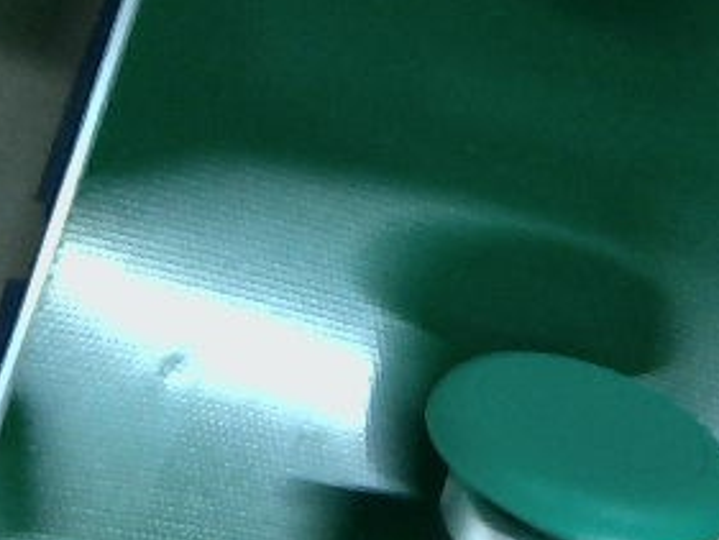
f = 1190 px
Q1. Please verify whether the lens is less than 11 cm from the green-capped button near [576, 461]. Write 1 for yes and 0 for no.
A1. 0

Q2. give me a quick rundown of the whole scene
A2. A close view of a textured, shiny surface that looks green, with a bright light reflection at left and dark shadow across the top. A round green cap on a pale base sits at the lower right, with a dark oval reflection or shadow just above it. A light-coloured edge runs diagonally down the left side.

Q3. Estimate the true distance between the green-capped button near [576, 461] and the surface at [190, 505].
A3. 5.4 cm.

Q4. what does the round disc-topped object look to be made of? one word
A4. Plastic

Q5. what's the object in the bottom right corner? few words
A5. Round green-topped push button

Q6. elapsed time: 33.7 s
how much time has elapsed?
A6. 33.7 s have elapsed.

